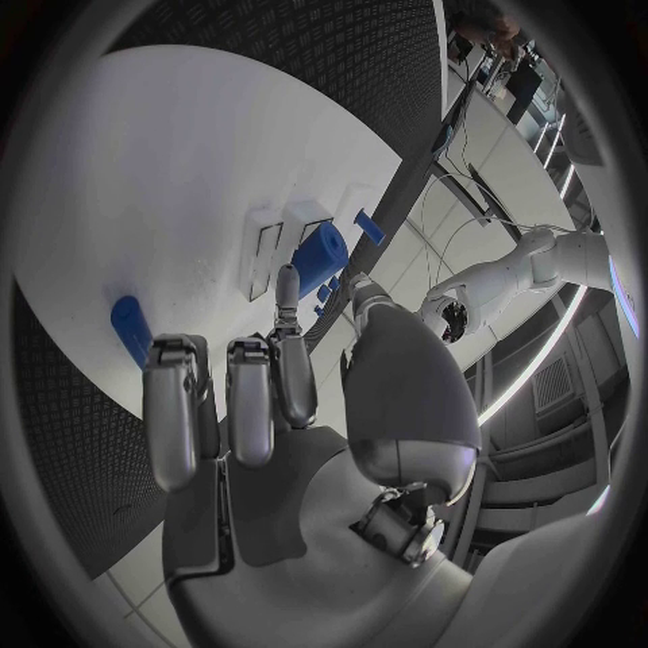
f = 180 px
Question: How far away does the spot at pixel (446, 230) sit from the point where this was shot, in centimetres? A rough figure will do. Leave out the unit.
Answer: 116

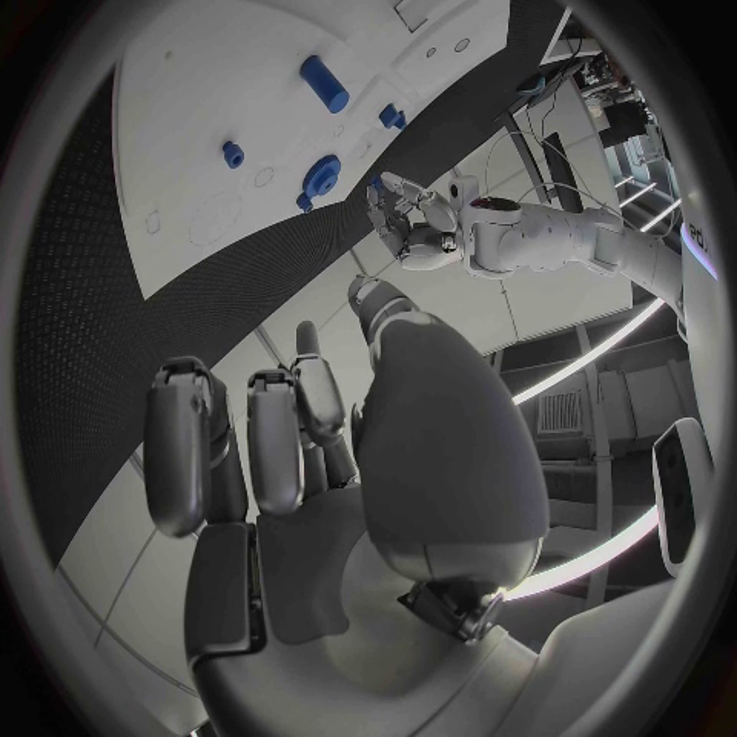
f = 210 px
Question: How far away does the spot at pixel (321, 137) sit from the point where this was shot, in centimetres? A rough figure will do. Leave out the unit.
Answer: 18

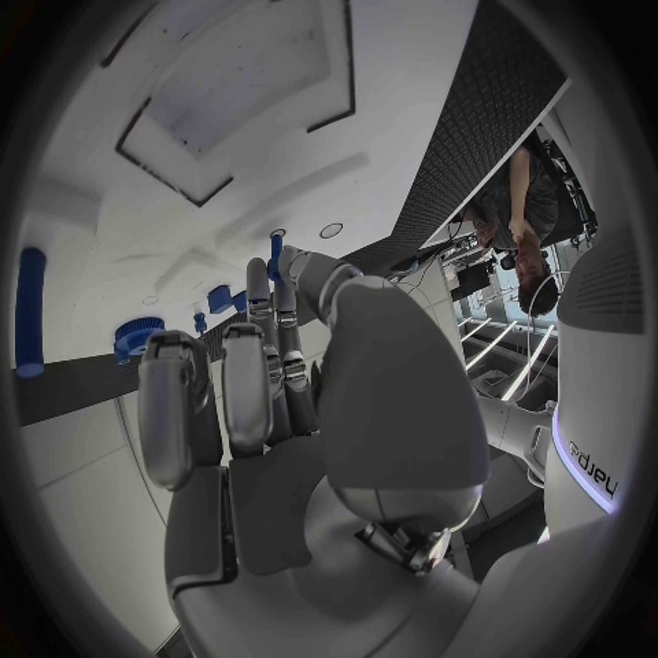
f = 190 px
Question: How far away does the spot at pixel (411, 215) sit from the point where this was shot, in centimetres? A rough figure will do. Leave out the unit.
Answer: 22

